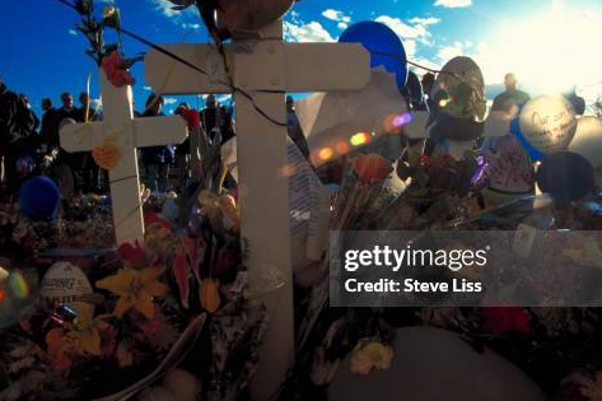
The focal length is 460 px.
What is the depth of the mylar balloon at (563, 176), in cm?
216.8
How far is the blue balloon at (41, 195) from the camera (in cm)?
309.0
